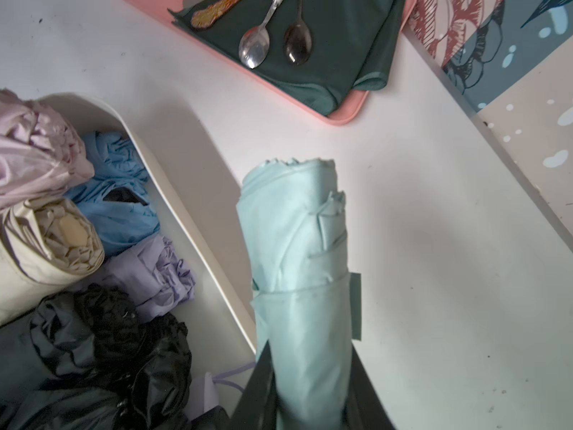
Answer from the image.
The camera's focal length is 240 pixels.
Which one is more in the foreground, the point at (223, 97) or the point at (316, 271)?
point at (316, 271)
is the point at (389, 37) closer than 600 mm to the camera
yes
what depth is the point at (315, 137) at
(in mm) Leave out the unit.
308
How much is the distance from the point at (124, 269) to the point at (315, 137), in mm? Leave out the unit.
239
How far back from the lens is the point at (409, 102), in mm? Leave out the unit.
326
